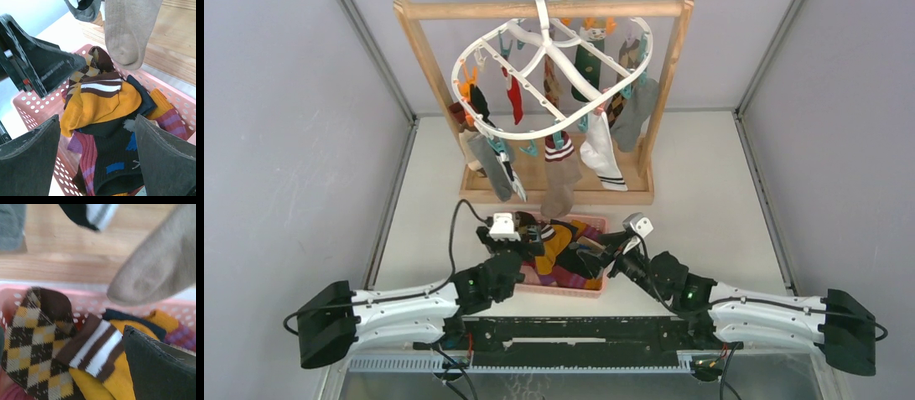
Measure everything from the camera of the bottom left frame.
<question>Depth of the spot at pixel [62, 324] from the viewer in inches? Answer in JSON.</question>
<answer>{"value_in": 9.3}</answer>
<question>Depth of the mustard sock at pixel [104, 380] from the viewer in inches? Answer in JSON.</question>
<answer>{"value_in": 7.0}</answer>
<question>Depth of the spot at pixel [161, 282] from the viewer in inches? Answer in JSON.</question>
<answer>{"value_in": 7.5}</answer>
<question>Depth of the brown argyle sock at pixel [30, 348] from the viewer in inches? Answer in JSON.</question>
<answer>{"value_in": 8.1}</answer>
<question>Depth of the spot at pixel [35, 338] from the viewer in inches? Answer in JSON.</question>
<answer>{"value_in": 8.4}</answer>
<question>Depth of the spot at pixel [27, 384] from the viewer in inches? Answer in JSON.</question>
<answer>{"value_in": 7.4}</answer>
